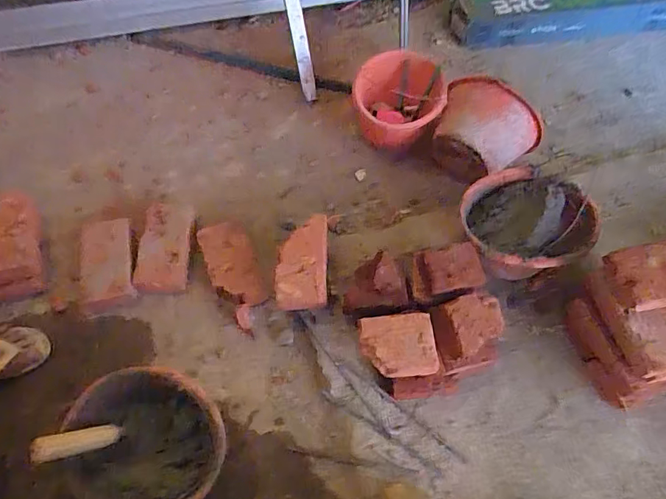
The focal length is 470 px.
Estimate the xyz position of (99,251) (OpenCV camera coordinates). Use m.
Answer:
(-0.503, 0.003, 1.012)

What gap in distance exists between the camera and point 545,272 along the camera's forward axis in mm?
998

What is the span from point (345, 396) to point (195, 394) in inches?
11.30

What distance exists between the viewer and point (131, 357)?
944mm

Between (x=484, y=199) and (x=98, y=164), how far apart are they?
3.045 ft

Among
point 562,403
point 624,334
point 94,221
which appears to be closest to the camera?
point 624,334

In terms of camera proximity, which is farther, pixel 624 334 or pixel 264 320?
pixel 264 320

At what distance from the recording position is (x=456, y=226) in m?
1.037

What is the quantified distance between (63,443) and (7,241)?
498 mm

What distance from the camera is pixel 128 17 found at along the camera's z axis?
4.244 ft

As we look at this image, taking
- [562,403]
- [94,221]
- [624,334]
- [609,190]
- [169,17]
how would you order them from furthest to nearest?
[169,17] → [609,190] → [94,221] → [562,403] → [624,334]

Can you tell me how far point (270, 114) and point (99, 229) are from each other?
0.522 m

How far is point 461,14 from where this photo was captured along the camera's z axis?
148.0 centimetres

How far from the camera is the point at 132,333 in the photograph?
963 millimetres

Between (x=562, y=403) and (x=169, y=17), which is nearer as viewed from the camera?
(x=562, y=403)

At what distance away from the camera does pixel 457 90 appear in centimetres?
109.3

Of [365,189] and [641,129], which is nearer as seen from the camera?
[365,189]

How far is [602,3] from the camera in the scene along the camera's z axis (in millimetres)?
1480

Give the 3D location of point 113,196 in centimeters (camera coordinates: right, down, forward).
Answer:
(-51.4, -12.5, 110.5)

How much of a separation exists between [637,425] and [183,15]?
58.56 inches

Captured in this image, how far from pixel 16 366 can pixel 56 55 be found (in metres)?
0.890

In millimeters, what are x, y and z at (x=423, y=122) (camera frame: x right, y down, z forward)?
(211, -296, 1097)

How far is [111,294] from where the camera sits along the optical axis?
980mm
